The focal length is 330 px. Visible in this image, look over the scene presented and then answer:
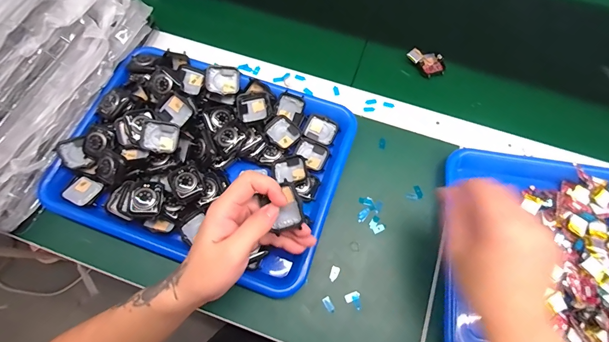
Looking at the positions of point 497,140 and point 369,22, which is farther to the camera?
point 369,22

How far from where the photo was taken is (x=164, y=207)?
37.8 centimetres

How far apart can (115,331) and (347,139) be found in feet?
1.043

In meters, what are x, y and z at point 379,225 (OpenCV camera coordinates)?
(0.092, 0.066, 0.401)

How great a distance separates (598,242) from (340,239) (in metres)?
0.293

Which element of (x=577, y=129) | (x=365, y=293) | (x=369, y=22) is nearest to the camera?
(x=365, y=293)

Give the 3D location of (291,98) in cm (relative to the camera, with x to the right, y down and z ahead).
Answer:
(-1.7, -9.6, 43.3)

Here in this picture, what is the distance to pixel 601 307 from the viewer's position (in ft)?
1.139

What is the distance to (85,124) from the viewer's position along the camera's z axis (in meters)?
0.415

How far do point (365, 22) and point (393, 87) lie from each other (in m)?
0.816

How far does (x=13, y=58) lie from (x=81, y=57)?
65 millimetres

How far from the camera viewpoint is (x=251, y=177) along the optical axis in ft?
0.945

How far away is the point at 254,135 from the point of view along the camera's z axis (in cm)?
40.9

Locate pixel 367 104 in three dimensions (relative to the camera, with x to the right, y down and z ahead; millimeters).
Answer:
(89, -93, 461)

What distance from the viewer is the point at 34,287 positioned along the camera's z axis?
3.715 ft

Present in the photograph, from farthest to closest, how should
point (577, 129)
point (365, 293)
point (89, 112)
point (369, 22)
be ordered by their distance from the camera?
point (369, 22) → point (577, 129) → point (89, 112) → point (365, 293)

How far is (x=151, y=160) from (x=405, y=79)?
377 millimetres

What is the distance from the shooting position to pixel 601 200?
39.0 centimetres

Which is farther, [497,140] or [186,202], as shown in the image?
[497,140]

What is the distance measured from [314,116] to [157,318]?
0.292 m

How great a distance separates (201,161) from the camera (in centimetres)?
39.4

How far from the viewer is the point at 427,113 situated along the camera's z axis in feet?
1.495

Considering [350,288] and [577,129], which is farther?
[577,129]
